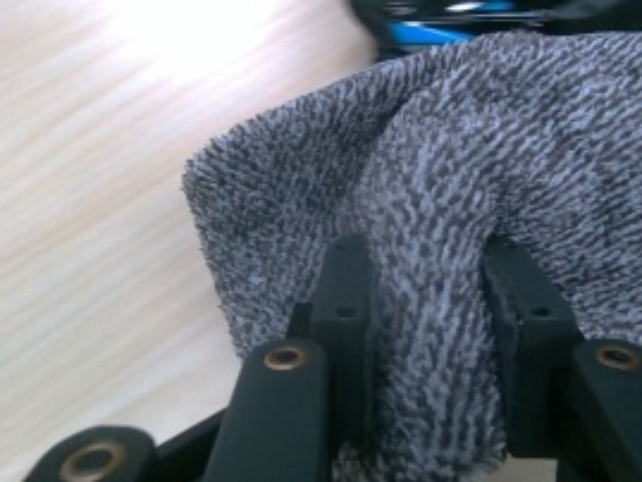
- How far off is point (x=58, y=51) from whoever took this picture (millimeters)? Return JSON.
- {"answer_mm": 217}
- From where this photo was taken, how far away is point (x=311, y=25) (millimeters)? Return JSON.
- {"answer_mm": 214}
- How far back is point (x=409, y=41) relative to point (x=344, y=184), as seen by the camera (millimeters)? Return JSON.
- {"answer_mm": 61}
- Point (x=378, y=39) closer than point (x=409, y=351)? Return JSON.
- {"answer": false}
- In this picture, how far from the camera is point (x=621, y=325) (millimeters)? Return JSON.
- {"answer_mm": 79}
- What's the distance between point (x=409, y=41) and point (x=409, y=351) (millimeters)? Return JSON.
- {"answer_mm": 125}
